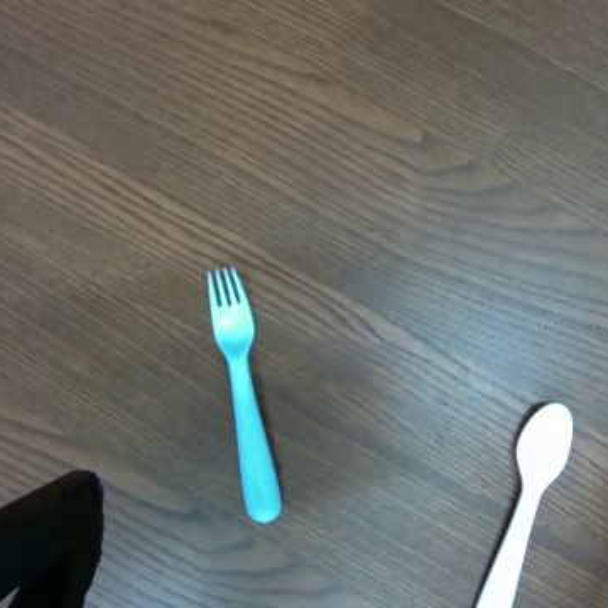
Sliding the spoon at (544, 441) away from the blue fork at (228, 303)? Push it left or right, as the camera sees it? Answer: right
If I poke the spoon at (544, 441) on its left side, will it slide toward the centre of the photo? Answer: no
Do you agree or disagree: the gripper isn't to the right of the blue fork at (228, 303) in the wrist camera image. Answer: disagree
